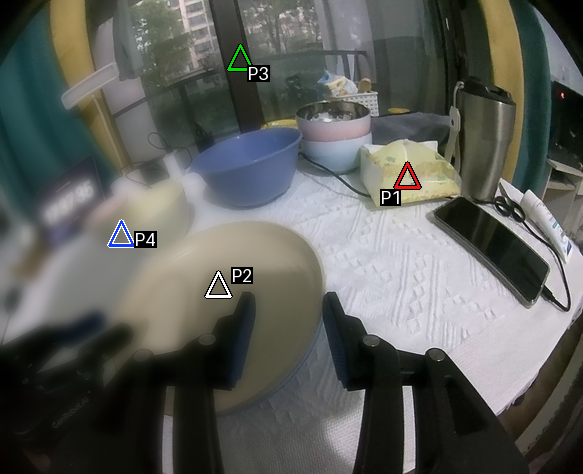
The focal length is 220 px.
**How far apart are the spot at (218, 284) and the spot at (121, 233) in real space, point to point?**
15.9 centimeters

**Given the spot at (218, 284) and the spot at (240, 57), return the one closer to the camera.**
the spot at (218, 284)

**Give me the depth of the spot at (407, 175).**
24.2 centimeters

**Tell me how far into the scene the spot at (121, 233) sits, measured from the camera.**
23.4 centimeters

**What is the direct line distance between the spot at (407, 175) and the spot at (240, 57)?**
52.1 centimeters

